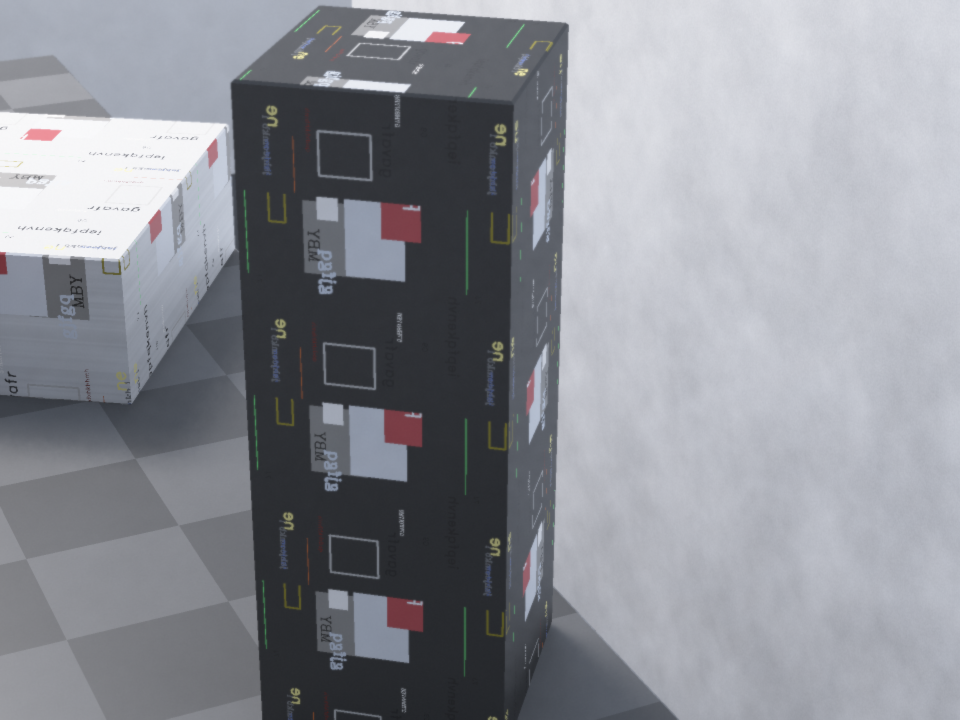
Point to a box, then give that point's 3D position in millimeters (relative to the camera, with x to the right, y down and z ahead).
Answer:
[402,358], at (-20, 0, 505)

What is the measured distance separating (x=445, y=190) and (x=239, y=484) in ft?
0.807

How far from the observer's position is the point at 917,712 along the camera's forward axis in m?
0.816

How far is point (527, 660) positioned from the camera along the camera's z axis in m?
0.578

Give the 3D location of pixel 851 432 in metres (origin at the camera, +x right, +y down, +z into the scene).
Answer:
(0.159, 0.031, 0.823)

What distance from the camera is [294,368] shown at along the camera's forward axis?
1.687 ft

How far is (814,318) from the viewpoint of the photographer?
2.735ft

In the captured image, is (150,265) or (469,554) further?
(150,265)

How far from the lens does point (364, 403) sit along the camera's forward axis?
1.686 feet

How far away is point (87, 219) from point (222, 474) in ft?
0.426

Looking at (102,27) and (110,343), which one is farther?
(102,27)

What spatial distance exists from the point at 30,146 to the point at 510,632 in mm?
400

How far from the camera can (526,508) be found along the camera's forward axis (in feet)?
1.797

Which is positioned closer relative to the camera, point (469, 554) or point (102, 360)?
point (469, 554)

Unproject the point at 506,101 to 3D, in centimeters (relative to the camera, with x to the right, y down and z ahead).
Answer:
(0.6, -6.3, 47.0)

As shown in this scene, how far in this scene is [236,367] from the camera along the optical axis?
786mm

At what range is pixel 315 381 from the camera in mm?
514

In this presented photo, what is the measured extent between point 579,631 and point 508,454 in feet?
0.403
